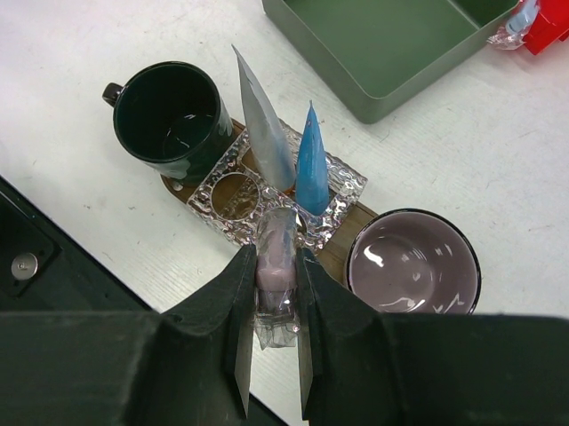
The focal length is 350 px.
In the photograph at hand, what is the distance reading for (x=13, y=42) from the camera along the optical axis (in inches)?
17.53

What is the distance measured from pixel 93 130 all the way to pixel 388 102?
0.33 meters

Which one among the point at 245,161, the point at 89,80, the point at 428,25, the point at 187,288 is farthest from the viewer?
the point at 89,80

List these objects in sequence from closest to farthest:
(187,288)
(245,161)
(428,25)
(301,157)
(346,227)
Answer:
(301,157), (245,161), (346,227), (187,288), (428,25)

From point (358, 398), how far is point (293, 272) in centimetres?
8.9

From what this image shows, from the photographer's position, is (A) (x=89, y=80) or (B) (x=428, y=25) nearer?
(B) (x=428, y=25)

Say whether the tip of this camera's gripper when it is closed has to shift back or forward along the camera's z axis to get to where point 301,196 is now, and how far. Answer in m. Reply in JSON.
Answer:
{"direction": "forward", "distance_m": 0.089}

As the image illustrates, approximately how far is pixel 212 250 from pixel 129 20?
31.4cm

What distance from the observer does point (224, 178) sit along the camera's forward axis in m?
0.27

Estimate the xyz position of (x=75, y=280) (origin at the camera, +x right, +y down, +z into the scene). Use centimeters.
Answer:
(-22.1, 7.4, 36.9)

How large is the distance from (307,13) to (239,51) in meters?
0.09

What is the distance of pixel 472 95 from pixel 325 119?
6.34 inches

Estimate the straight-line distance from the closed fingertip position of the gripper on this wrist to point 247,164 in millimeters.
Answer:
135

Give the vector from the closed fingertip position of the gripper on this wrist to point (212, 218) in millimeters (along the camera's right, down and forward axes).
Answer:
(-49, -13, 114)

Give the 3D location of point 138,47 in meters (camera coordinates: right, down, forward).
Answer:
(-0.177, -0.202, 0.426)

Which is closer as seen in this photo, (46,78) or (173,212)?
(173,212)

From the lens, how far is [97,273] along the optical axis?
0.37 meters

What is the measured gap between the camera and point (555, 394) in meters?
0.03

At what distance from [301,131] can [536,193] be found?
0.25 meters

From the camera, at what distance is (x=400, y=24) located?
40.1 cm

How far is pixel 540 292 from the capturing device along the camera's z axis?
329 mm

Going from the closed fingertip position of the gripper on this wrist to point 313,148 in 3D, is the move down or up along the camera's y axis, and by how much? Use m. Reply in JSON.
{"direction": "up", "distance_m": 0.054}

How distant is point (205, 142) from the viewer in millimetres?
270

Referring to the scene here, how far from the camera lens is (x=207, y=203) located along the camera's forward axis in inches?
10.45

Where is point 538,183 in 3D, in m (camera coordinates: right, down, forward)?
(0.259, -0.029, 0.351)

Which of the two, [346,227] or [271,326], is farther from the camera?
[346,227]

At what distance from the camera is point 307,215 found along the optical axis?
255 mm
